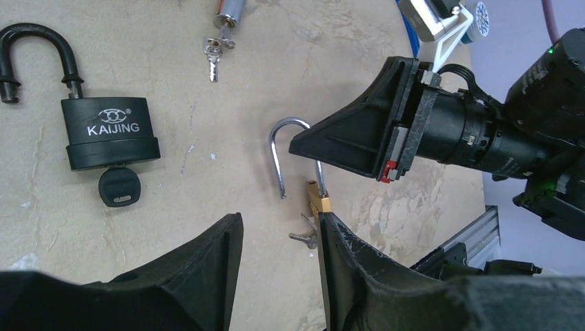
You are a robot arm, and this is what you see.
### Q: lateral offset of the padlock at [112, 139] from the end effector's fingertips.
12 cm left to line up with the padlock at [112, 139].

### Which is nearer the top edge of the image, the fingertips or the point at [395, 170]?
The point at [395, 170] is closer to the top edge than the fingertips.

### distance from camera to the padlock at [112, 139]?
I'd estimate 20 cm.

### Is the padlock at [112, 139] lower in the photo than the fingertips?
No.

